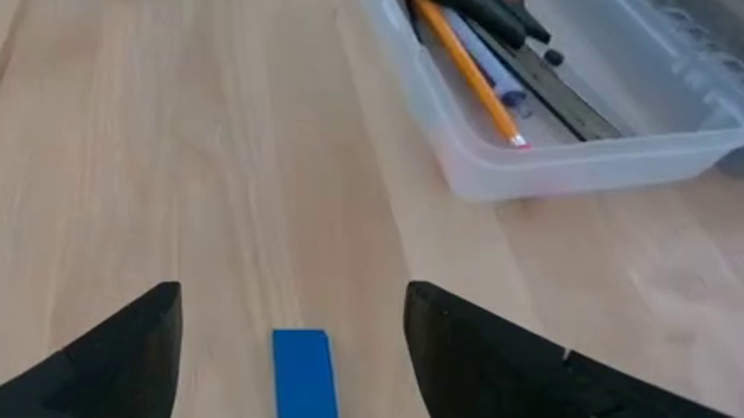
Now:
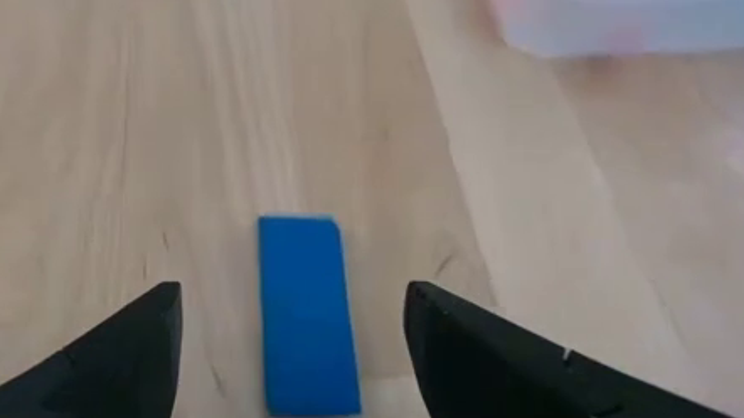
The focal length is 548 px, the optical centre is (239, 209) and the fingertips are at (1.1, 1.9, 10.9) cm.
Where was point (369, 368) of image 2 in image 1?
out of view
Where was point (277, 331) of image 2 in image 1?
[287, 412]
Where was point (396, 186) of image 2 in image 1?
[370, 305]
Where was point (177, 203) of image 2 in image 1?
[216, 324]
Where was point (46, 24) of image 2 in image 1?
[120, 191]
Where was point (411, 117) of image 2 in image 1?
[382, 252]
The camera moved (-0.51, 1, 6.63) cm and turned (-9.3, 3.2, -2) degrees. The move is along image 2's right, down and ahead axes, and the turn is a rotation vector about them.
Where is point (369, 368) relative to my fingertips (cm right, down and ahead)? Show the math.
Match in image 1: out of view, so can't triangulate
Depth ~ 12.6 cm
Right of the camera = (x - centre x) * depth / focal length = (369 - 239) * 12.6 / 548 = 3.0 cm
Down from the camera = (y - centre y) * depth / focal length = (368 - 209) * 12.6 / 548 = 3.7 cm
From the fingertips = (right, down, depth) - fingertips = (3.0, 3.7, 12.6) - (1.1, 1.9, 10.9) = (1.9, 1.8, 1.7) cm
Would the fingertips close on that exact spot? no
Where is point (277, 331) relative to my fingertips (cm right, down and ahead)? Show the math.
Match in image 1: (287, 412)
Lens distortion: small
Corrected for the turn = (287, 412) rotated by (9.3, -3.2, 2) degrees = (250, 316)
Disparity in x = 250 - 277 = -27 px
Pixels from centre = 250 - 239 = 11 px
Depth = (focal length * move right - pixels from centre * move ahead) / disparity = (548 * (-0.51) - 11 * 6.63) / (-27) = (-279.48 - 72.93) / (-27) = -352.41 / (-27) = 13.1 cm
Right of the camera = (x - centre x) * depth / focal length = (277 - 239) * 13.1 / 548 = 0.9 cm
Down from the camera = (y - centre y) * depth / focal length = (331 - 209) * 13.1 / 548 = 2.9 cm
From the fingertips = (right, down, depth) - fingertips = (0.9, 2.9, 13.1) - (1.1, 1.9, 10.9) = (-0.2, 1.0, 2.2) cm
Would the fingertips close on that exact spot? no
